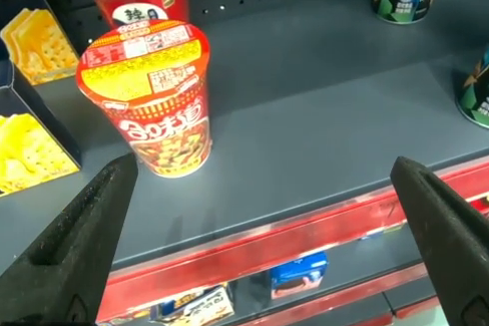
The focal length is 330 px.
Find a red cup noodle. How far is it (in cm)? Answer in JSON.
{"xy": [153, 95], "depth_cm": 20.8}
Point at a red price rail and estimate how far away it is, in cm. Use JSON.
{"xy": [320, 236], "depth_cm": 28.9}
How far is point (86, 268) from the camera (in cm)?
8.3
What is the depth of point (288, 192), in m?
0.29
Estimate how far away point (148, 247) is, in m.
0.27
